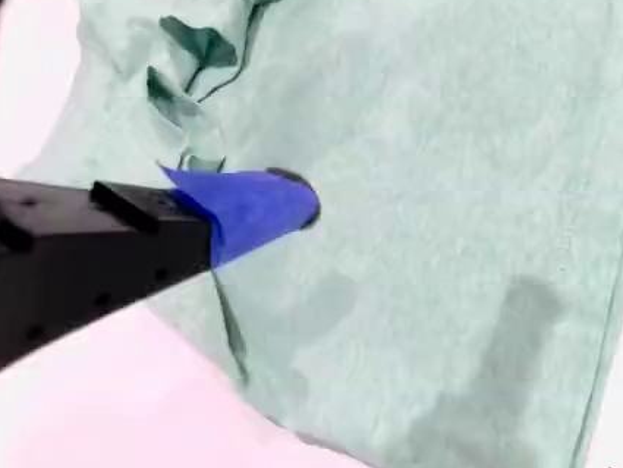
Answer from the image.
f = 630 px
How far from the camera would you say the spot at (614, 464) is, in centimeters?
14.5
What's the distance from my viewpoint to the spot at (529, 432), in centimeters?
15.5
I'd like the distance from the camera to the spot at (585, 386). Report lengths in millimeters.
150
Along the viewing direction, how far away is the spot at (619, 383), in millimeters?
148
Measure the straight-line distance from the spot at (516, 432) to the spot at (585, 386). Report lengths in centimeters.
2.2
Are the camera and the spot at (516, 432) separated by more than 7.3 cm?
yes
